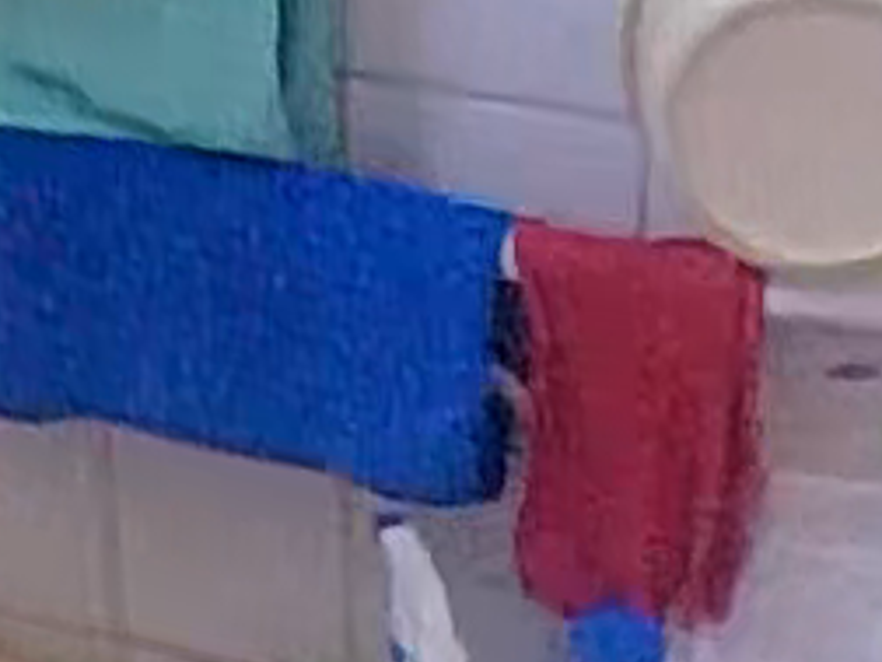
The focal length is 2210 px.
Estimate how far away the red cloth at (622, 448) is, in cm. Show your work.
Endpoints: (667, 237), (667, 622)
Actual span ≈ 19.2 cm
Apparent span = 622 - 237 = 385 px
Distance = focal length × actual span / apparent span = 2210 × 19.2 / 385 = 110.2 cm
